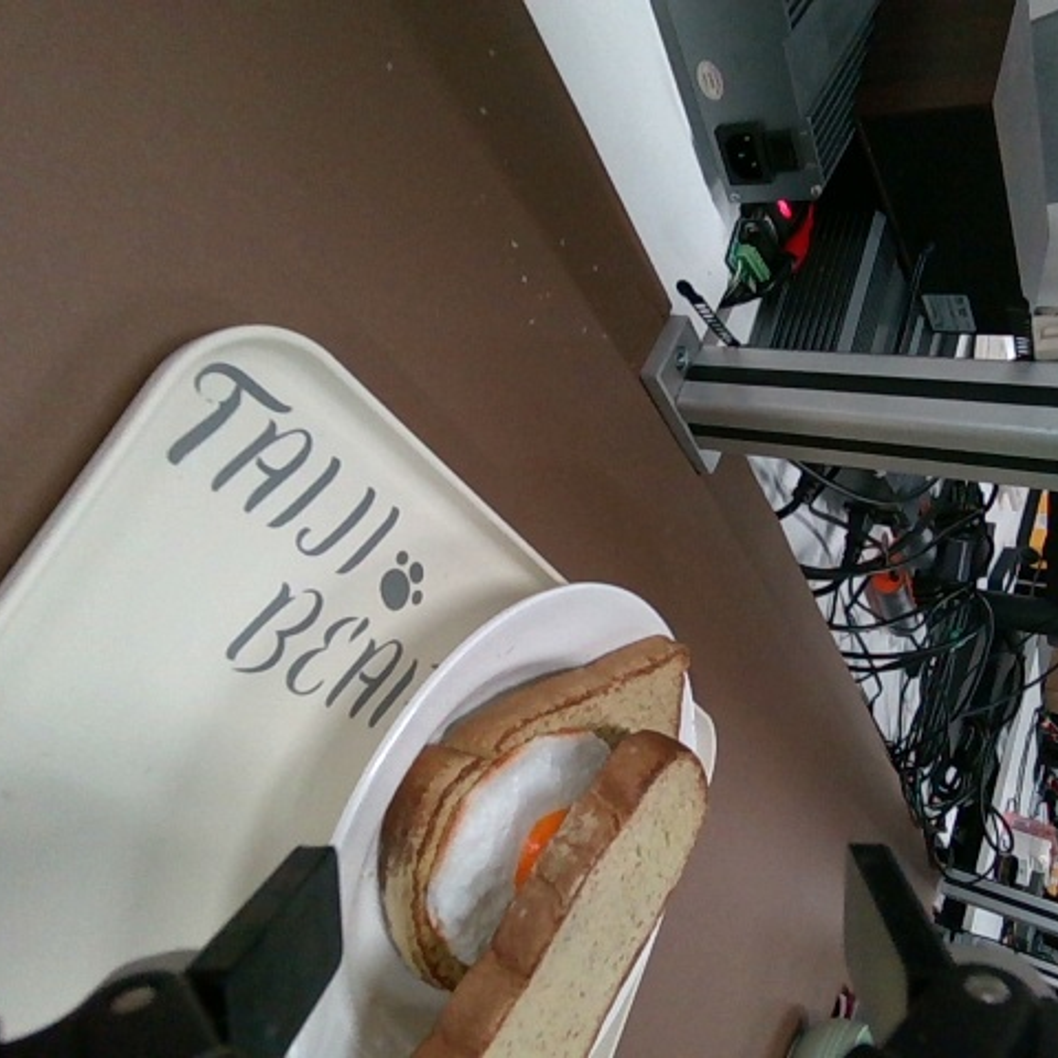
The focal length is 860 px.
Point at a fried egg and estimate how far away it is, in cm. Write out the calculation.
Pixel: (512, 814)
Opposite edges: (437, 930), (563, 733)
Size in the image = sqrt((563 - 437)**2 + (930 - 733)**2) = 234 px
Real size ~ 7.8 cm
Depth = focal length * real size / size in the image = 860 * 7.8 / 234 = 28.7 cm
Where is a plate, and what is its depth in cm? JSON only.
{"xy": [380, 1008], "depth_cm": 30.2}
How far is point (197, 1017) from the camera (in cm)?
10.0
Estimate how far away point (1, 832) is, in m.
0.193
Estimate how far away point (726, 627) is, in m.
0.518
